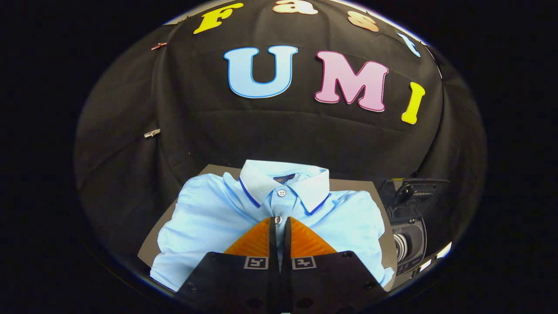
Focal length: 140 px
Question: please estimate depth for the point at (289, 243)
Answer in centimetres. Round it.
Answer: 9 cm

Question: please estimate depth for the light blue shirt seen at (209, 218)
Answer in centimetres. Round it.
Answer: 15 cm

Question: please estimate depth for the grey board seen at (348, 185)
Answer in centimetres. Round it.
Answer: 27 cm

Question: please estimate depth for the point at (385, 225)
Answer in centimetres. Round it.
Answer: 17 cm

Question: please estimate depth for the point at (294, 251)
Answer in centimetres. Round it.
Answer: 8 cm

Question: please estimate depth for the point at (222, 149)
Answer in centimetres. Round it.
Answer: 77 cm

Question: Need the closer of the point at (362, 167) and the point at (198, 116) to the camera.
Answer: the point at (198, 116)

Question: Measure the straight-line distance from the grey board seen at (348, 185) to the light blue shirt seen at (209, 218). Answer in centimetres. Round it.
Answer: 26 cm

